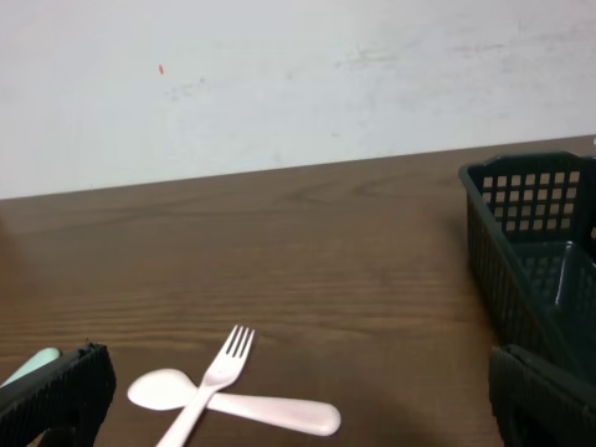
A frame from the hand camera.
[INFO] left/right shift for the white spoon @ (x=163, y=389): left by 0.097 metres
[INFO] TCP aim correction toward the fork @ (x=224, y=370): left by 0.053 metres, down by 0.161 metres
[INFO] the white spoon @ (x=163, y=389) offset above or below gripper aim (wrist camera): down by 0.168 metres
[INFO] the teal basket @ (x=580, y=229) sideways correction: right by 0.262 metres
[INFO] fingertip approach offset of the teal basket @ (x=580, y=229): 0.257 metres
[INFO] fingers to the white spoon @ (x=163, y=389) forward along the gripper's axis: 0.142 metres
